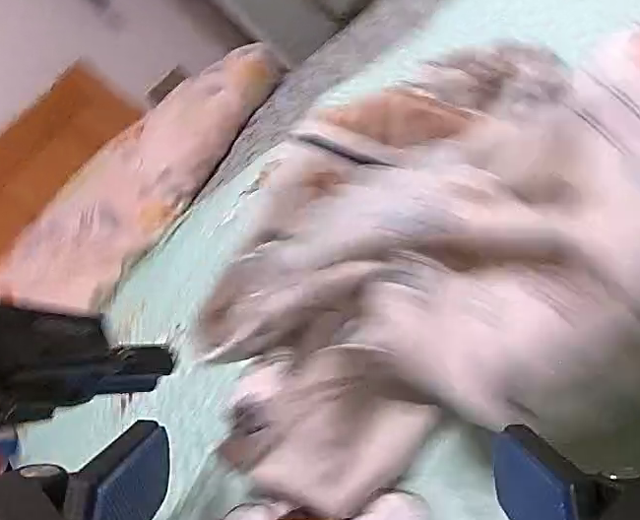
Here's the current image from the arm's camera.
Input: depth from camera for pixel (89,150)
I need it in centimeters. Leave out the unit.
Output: 219
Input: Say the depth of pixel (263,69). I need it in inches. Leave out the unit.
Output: 78
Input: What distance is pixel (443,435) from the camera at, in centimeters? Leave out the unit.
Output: 29
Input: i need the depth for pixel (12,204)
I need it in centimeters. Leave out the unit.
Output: 196
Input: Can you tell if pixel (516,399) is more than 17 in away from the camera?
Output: no
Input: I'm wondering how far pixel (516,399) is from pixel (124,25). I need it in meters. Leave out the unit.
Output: 2.85
